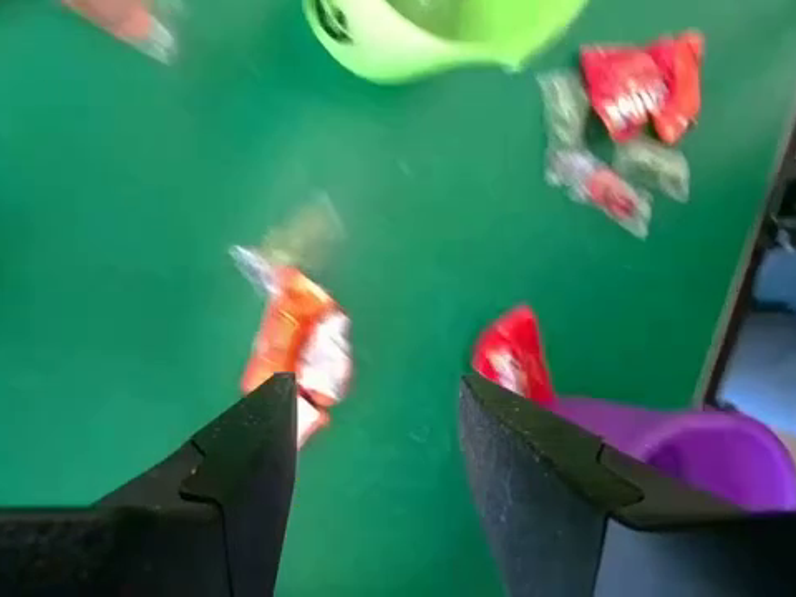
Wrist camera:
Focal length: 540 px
Q: Left or right of the claw is the red packet located at <509, 349>?
A: Confirmed: right.
Q: Left or right of the claw is the purple cup located at <712, 448>?
A: Confirmed: right.
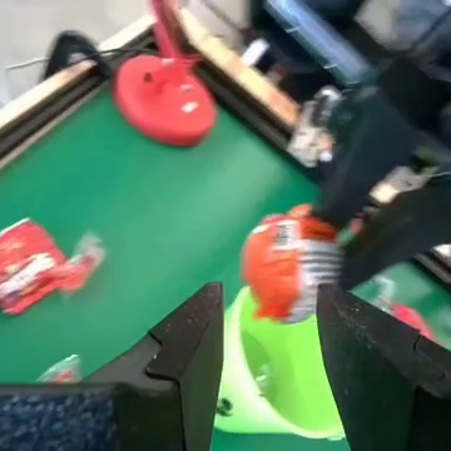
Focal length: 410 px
Q: Left or right of the claw is the red packet located at <19, 268>?
A: Confirmed: left.
Q: Left or right of the claw is the green cup located at <297, 406>?
A: Confirmed: right.
